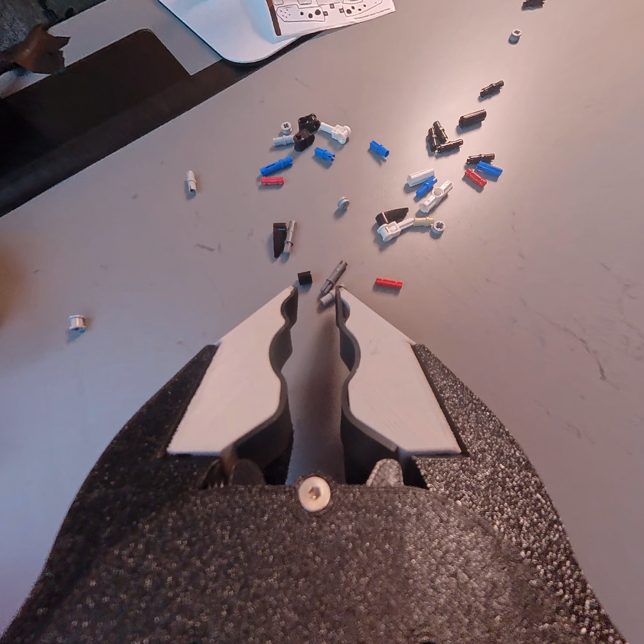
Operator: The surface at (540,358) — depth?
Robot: 147mm
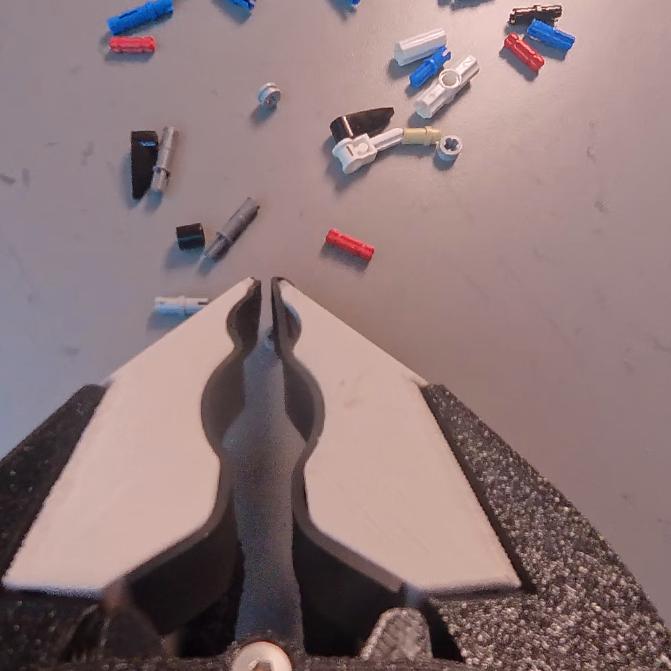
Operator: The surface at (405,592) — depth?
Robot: 65mm
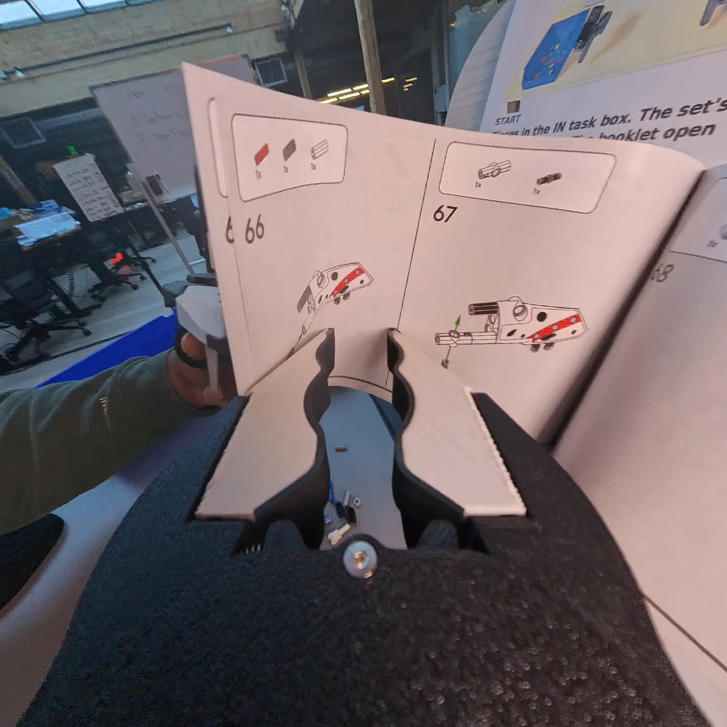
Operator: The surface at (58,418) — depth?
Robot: 296mm
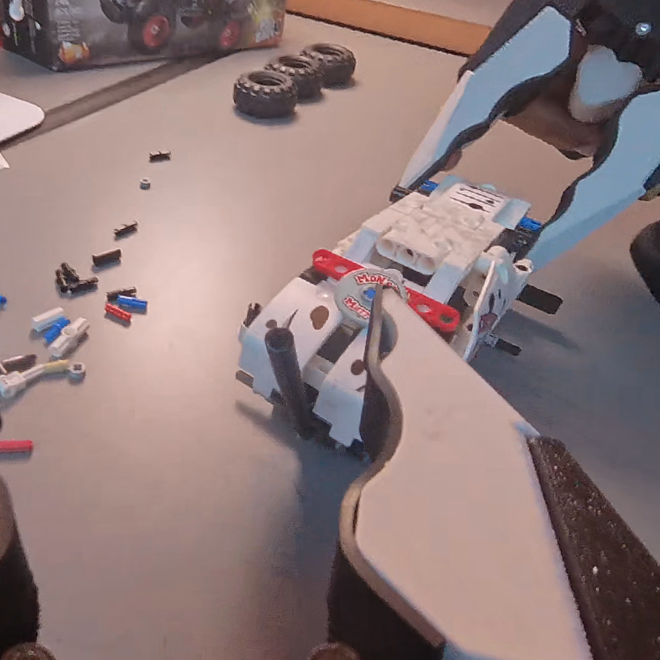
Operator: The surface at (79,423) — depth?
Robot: 233mm
